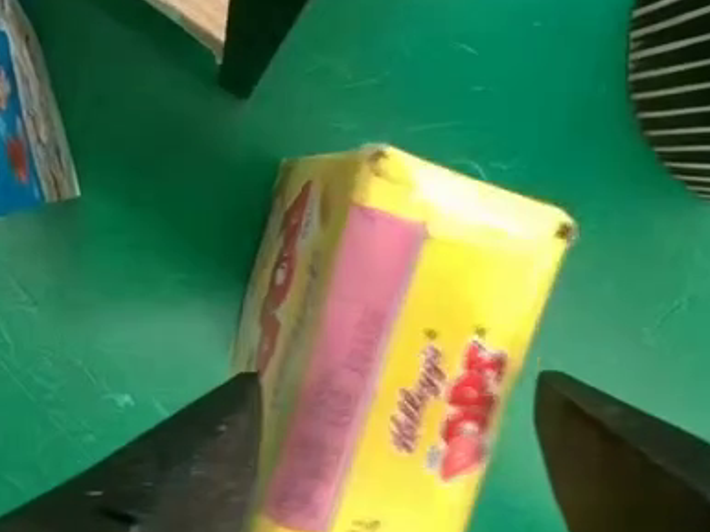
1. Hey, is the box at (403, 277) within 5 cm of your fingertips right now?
yes
